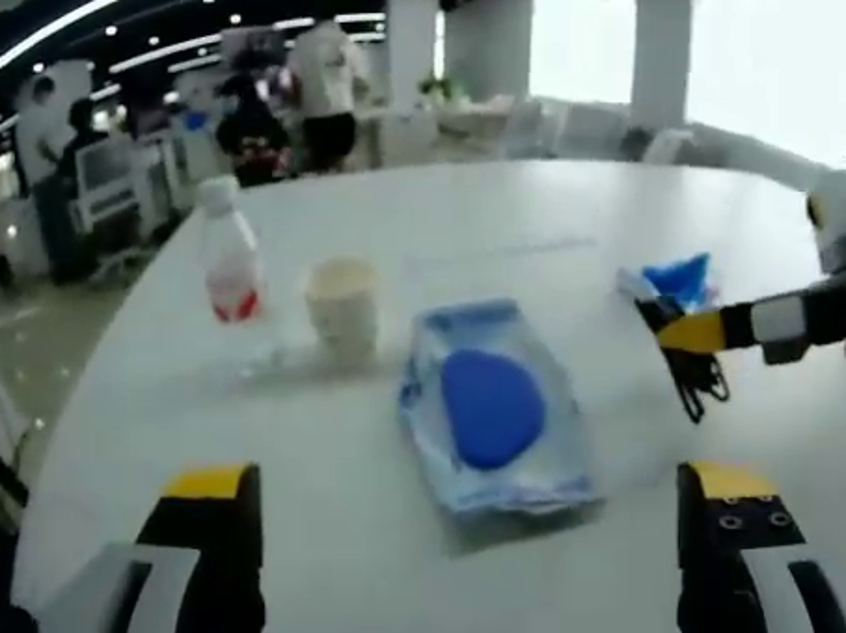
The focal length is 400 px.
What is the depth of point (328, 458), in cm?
25.3
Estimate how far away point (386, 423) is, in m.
0.286
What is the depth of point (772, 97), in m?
1.648
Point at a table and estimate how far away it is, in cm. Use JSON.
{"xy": [472, 202], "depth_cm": 76.4}
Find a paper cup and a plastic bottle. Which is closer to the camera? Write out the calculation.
Paper cup: pixel (343, 306), depth ≈ 29.9 cm
Plastic bottle: pixel (230, 257), depth ≈ 26.4 cm
Compare the depths: 26.4 < 29.9
Closer: plastic bottle
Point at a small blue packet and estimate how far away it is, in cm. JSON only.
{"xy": [671, 276], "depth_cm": 43.3}
